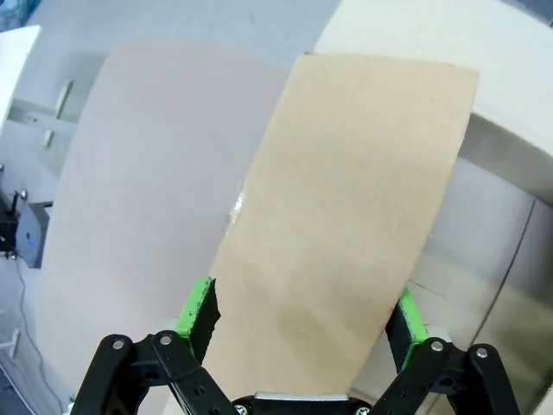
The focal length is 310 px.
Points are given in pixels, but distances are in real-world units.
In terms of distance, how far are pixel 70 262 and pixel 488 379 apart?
515mm

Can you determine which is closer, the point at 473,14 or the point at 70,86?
the point at 473,14

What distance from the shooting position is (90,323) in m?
0.39

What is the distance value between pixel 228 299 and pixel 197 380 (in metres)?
0.12

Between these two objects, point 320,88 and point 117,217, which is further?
point 117,217

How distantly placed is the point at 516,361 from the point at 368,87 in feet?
0.95

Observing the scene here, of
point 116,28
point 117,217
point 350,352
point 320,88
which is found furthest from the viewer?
point 116,28

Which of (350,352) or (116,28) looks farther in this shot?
(116,28)

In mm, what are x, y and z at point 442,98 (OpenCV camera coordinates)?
(84, -57, 137)

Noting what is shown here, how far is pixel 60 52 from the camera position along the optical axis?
1.61 m

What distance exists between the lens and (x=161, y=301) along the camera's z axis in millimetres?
347

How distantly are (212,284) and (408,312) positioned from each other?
8.5cm

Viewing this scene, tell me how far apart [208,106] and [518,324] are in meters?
0.40

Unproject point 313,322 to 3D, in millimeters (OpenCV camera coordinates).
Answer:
(19, 57, 156)

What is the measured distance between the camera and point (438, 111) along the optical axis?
0.452ft

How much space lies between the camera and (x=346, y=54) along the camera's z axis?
0.17 metres

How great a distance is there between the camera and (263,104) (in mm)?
317

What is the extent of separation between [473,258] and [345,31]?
221mm

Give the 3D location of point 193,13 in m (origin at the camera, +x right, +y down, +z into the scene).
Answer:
(-0.404, -0.972, 1.285)

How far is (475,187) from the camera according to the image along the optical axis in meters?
0.25

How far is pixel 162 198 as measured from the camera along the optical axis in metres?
0.35

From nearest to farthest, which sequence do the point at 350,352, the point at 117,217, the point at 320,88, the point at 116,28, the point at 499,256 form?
the point at 350,352
the point at 320,88
the point at 499,256
the point at 117,217
the point at 116,28

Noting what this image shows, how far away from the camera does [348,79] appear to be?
0.561 feet
